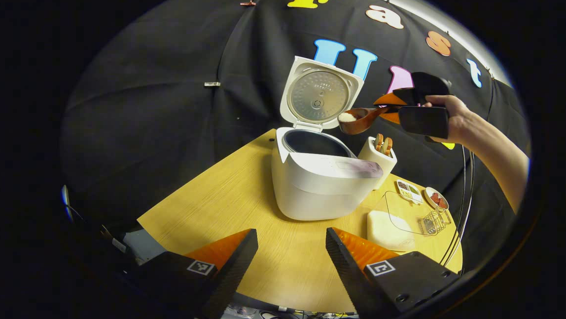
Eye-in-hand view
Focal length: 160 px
**Need the farther of the rice cooker at (318, 181) and the dark inner pot at (313, 144) from the camera.
A: the dark inner pot B: the rice cooker**
A

**Estimate the camera's range to the white chopstick holder at (377, 156).
A: 0.48m B: 0.69m C: 0.23m D: 0.33m**
A

**Now determine: the table at (210, 201) or the spot at (230, 114), which is farther from the camera?
A: the spot at (230, 114) B: the table at (210, 201)**
A

